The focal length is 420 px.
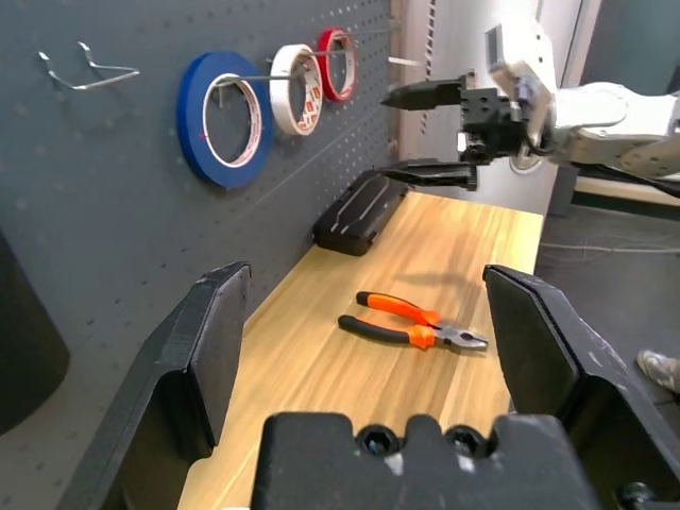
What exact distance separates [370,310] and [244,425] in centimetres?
18.6

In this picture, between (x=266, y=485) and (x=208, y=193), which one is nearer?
(x=266, y=485)

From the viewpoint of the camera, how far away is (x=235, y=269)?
11.9 centimetres

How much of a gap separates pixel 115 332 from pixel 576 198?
201.1cm

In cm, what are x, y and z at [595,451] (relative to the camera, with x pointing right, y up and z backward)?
(4.8, -3.6, -7.8)

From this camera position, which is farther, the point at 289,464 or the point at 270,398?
the point at 270,398

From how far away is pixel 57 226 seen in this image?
268 mm

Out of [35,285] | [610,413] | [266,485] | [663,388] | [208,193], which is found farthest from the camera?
[663,388]

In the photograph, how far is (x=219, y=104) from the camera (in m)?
0.371

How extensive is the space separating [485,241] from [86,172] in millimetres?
486

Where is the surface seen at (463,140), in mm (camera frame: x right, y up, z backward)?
(119, 111, -403)

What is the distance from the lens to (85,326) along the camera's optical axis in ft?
0.979

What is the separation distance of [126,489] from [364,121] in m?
0.661

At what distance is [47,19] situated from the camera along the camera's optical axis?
0.239 m

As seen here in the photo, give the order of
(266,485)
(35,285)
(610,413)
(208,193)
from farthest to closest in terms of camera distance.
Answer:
(208,193) > (35,285) > (610,413) > (266,485)

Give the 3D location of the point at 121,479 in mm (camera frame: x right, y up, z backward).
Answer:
(-34, -34, -64)

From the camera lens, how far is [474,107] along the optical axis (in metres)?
0.390

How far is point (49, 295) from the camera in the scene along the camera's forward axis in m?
0.271

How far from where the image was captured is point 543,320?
9.1 cm

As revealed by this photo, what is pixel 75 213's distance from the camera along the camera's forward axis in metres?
0.276

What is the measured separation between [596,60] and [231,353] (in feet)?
5.980

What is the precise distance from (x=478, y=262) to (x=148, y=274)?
398 millimetres
